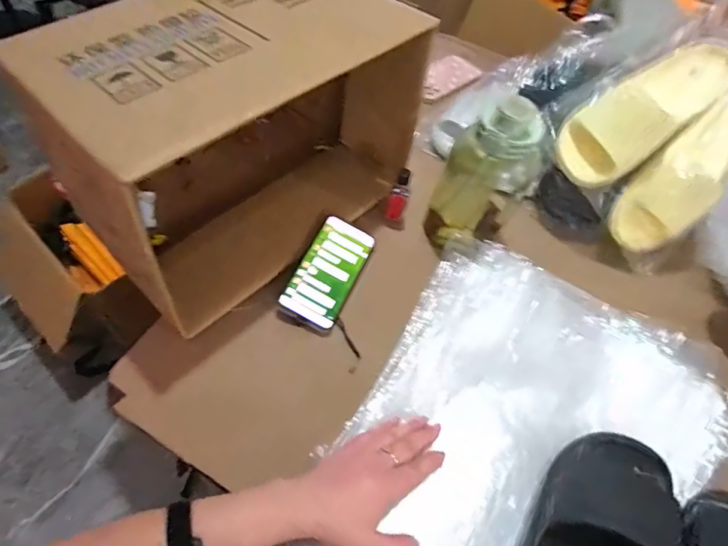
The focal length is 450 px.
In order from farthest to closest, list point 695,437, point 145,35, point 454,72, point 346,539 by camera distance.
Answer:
point 454,72
point 695,437
point 145,35
point 346,539

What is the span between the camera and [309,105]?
2.069 feet

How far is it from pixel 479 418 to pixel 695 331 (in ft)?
1.335

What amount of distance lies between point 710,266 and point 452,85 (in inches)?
20.76

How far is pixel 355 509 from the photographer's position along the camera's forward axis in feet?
1.442

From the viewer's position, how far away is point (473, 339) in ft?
1.822

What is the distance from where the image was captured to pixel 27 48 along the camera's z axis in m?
0.468

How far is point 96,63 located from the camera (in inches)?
17.62

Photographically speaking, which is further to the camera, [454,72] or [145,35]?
[454,72]

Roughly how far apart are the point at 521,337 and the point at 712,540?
9.81 inches

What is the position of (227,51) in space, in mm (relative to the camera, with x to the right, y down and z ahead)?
(-142, -230, 460)

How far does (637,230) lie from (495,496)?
42.0cm

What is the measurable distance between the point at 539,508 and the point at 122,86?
1.918 ft

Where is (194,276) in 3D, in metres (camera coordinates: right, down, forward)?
(-0.218, 0.005, 0.562)

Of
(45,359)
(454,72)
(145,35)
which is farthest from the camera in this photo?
(45,359)

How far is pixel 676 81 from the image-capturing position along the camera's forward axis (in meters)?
0.655

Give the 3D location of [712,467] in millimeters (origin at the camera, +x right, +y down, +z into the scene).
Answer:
(379, 214, 529)

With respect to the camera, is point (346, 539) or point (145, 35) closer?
point (346, 539)

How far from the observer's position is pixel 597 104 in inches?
25.93

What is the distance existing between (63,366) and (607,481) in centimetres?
127.7

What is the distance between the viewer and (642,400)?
0.558m

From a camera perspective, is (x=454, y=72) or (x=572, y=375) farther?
(x=454, y=72)

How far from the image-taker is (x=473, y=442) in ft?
1.677
